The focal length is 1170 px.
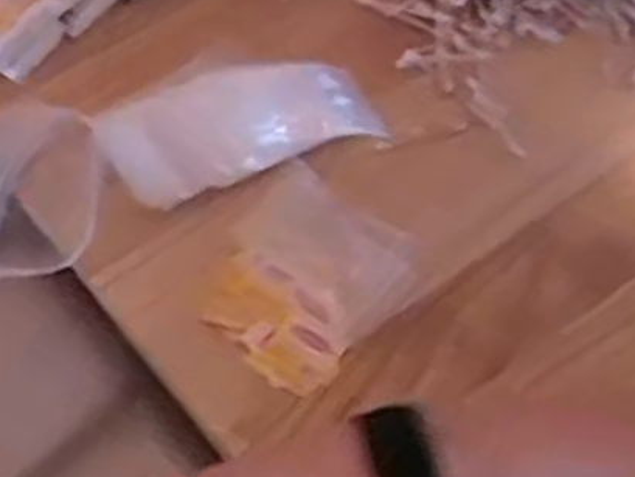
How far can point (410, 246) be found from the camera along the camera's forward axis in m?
0.772

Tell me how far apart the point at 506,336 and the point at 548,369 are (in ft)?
0.110

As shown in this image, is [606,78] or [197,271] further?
[606,78]

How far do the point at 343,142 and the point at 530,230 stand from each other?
0.138 meters

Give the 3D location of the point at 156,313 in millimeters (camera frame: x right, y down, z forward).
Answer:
(-99, 45, 709)

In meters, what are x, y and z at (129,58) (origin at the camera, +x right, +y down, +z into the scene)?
(-0.138, -0.132, 0.847)

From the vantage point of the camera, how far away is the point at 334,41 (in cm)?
87.0

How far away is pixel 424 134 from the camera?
828 mm

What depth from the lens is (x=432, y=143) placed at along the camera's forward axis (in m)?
0.809

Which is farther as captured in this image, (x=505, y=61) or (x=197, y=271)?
(x=505, y=61)

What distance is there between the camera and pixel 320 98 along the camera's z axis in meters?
0.801

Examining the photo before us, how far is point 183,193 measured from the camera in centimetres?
73.6

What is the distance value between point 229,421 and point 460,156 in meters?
0.251

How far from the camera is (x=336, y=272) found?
74.8 cm

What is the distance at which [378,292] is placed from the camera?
2.466ft

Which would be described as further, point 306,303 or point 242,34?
point 242,34

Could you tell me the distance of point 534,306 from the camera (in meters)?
0.783

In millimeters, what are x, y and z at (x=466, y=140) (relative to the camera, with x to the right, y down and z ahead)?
(102, -67, 815)

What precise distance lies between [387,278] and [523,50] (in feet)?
0.714

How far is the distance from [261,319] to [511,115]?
24.2cm

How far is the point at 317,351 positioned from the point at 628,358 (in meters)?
0.210
